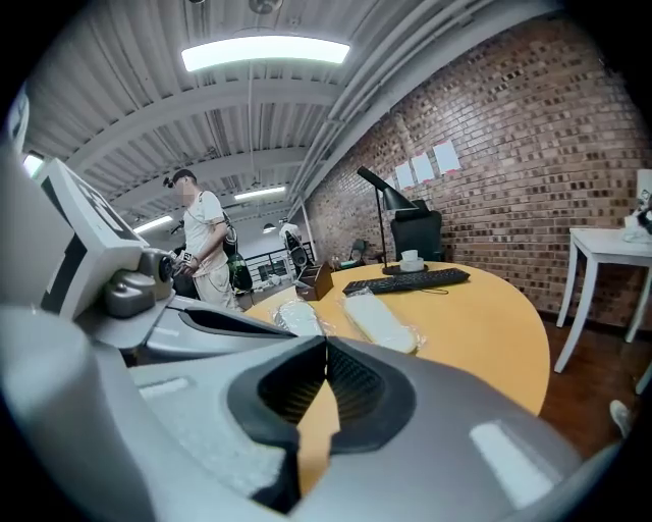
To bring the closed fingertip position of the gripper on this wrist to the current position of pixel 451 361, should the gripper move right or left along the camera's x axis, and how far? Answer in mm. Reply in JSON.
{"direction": "right", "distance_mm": 212}

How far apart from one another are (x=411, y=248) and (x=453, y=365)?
140.5 centimetres

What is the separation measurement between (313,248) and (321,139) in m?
3.295

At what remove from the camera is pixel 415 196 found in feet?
5.222

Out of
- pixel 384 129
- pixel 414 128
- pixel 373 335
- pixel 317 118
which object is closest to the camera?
pixel 373 335

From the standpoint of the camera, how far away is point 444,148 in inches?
42.71

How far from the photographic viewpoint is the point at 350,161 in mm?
2401

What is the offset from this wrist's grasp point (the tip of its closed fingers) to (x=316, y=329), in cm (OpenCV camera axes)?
(-2.1, 11.7, 25.2)

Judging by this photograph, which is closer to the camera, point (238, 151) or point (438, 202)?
point (438, 202)

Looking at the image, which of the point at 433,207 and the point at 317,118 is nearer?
the point at 433,207

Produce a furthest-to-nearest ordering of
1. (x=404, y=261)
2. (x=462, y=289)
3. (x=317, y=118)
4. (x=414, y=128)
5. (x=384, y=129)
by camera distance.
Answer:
(x=317, y=118) > (x=384, y=129) > (x=414, y=128) > (x=404, y=261) > (x=462, y=289)

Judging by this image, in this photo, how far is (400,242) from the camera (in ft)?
4.871

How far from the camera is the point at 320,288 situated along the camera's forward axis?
625 mm

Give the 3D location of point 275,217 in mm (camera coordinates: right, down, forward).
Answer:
(-1723, -1414, 4851)

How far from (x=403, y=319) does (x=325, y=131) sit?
2.697m

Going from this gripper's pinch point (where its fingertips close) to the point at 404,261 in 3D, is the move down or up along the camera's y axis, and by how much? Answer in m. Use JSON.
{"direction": "up", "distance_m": 0.048}

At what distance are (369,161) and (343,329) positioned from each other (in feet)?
7.979

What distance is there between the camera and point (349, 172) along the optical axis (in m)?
2.535

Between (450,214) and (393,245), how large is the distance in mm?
954

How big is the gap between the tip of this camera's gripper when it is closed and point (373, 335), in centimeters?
22.7

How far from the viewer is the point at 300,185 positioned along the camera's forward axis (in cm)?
399.5

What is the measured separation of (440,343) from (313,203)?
4.598 meters

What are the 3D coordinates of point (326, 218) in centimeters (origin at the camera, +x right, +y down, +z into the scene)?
(-3.2, -107.7, 389.2)

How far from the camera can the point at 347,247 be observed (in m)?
3.340

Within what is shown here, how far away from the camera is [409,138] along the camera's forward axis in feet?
4.492

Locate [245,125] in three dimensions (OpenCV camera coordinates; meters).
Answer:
(-1.293, -2.105, 1.779)
